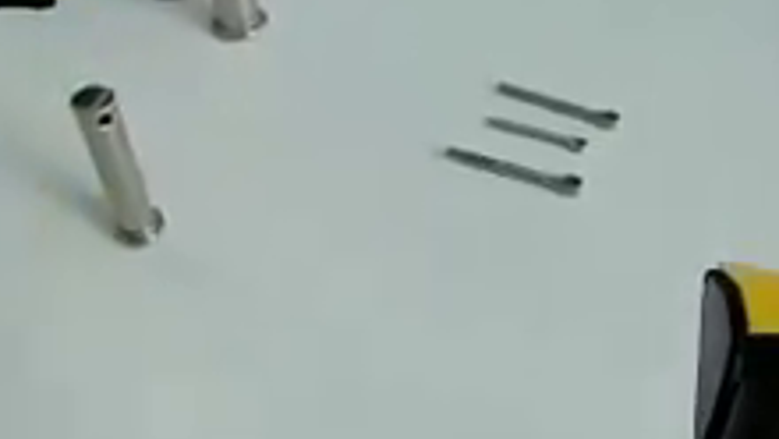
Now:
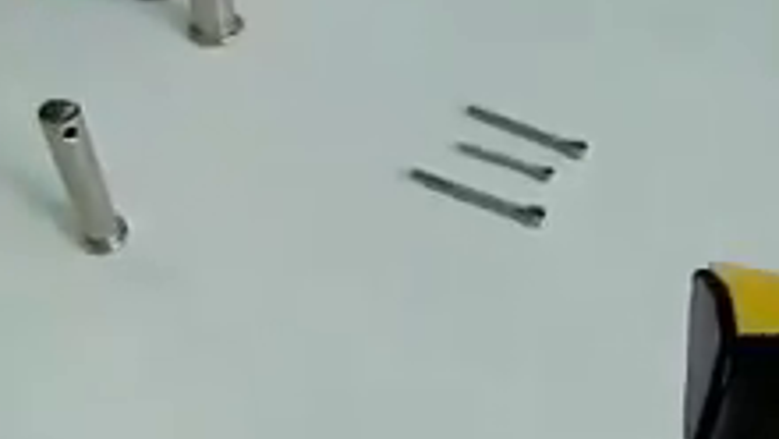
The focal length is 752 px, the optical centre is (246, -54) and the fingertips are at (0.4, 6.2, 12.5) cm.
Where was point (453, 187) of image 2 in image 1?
[487, 161]
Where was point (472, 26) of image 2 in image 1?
[489, 11]
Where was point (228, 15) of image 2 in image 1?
[251, 9]
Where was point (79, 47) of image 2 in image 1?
[103, 47]
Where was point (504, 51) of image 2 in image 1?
[521, 32]
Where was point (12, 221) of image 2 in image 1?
[43, 216]
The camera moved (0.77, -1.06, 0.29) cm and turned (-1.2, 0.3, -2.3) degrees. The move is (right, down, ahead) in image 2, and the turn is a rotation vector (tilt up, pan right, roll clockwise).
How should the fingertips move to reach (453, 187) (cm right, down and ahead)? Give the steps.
Match in image 1: (487, 161)
Lens distortion: large, but it mostly cancels out here
With the camera's turn undone = (487, 161) rotated by (1.2, -0.3, 2.3) degrees = (473, 153)
Shift in y = 153 - 187 = -34 px
Pixels from centre = 153 - (-54) = 207 px
Depth = (focal length · move down - pixels from centre · move ahead) / shift = (752 · (-1.06) - 207 · 0.29) / (-34) = (-797.12 - 60.03) / (-34) = -857.15 / (-34) = 25.2 cm
Right of the camera ≈ 7.4 cm
Down from the camera ≈ 8.6 cm
Offset = (right, down, depth) - fingertips = (7.4, 8.6, 25.2) - (0.4, 6.2, 12.5) = (7.0, 2.4, 12.7) cm
Is that point where the fingertips would close? no
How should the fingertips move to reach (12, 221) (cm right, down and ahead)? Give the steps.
Match in image 1: (43, 216)
Lens distortion: too large to triangulate
Estimated depth ≈ 25.9 cm
Right of the camera ≈ -8.8 cm
Down from the camera ≈ 10.3 cm
Offset = (right, down, depth) - fingertips = (-8.8, 10.3, 25.9) - (0.4, 6.2, 12.5) = (-9.2, 4.1, 13.4) cm
Is that point where the fingertips would close? no
